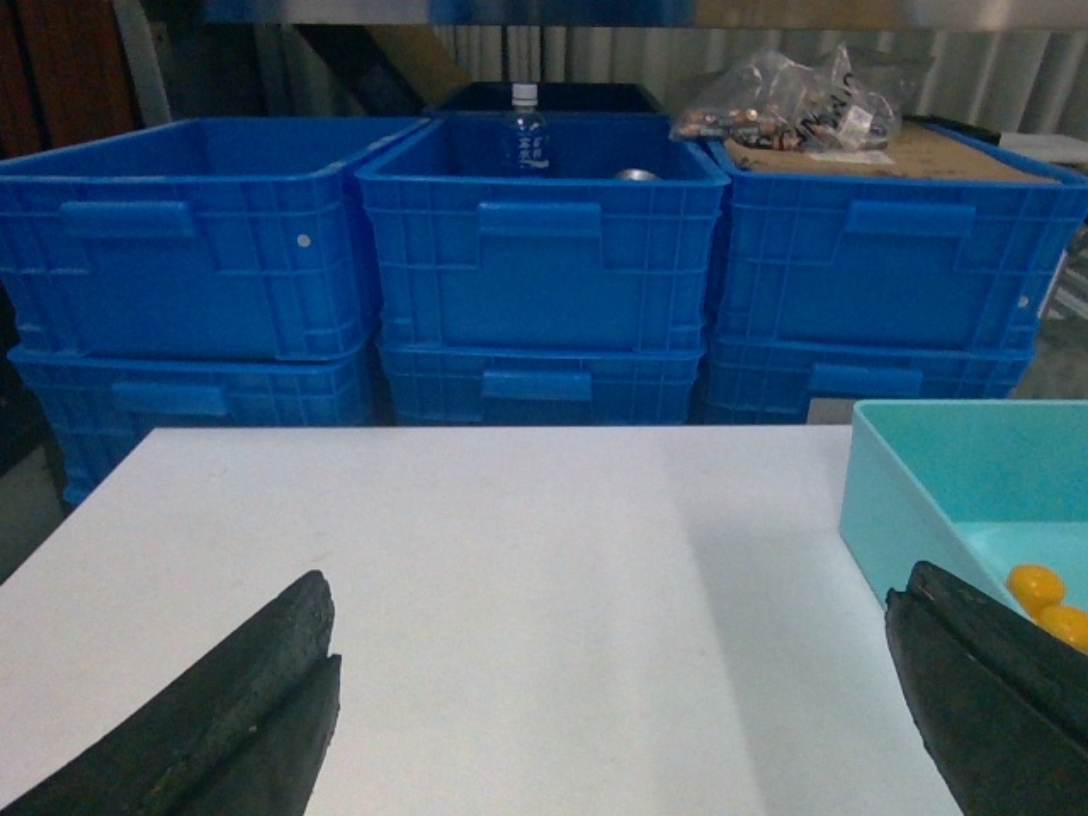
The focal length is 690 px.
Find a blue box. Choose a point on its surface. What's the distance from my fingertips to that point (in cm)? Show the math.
Where the fingertips would meet: pixel (620, 580), depth ≈ 10.0 cm
Blue box: pixel (575, 259), depth ≈ 59.4 cm
Ahead = object depth - fingertip depth = 59.4 - 10.0 = 49.4 cm
Right of the fingertips ≈ 0.4 cm
Down from the fingertips ≈ -16.6 cm
Distance = sqrt(ahead^2 + right^2 + down^2) = sqrt(49.4^2 + 0.4^2 + (-16.6)^2) = 52.1 cm
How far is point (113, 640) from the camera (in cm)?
40.9
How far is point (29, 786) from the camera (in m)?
0.332
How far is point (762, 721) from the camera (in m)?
0.360
